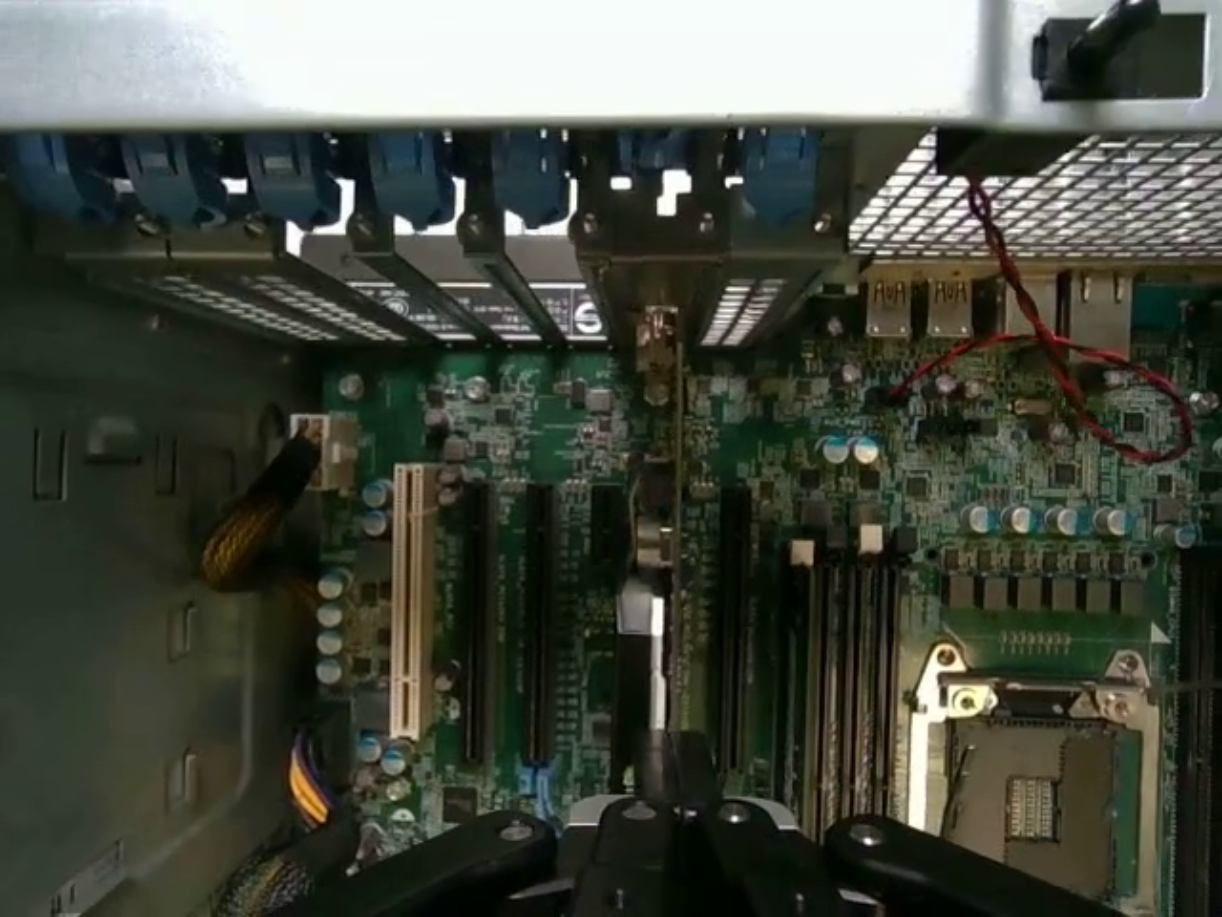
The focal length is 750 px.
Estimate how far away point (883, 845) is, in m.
0.097
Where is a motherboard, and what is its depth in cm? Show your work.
Pixel: (919, 593)
Edges: (323, 556), (1181, 621)
Size in the image = sqrt((1181 - 323)**2 + (621 - 556)**2) = 860 px
True size ~ 27.6 cm
Distance from the camera = focal length * true size / size in the image = 750 * 27.6 / 860 = 24.1 cm
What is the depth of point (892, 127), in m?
0.092
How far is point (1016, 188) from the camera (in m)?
0.150
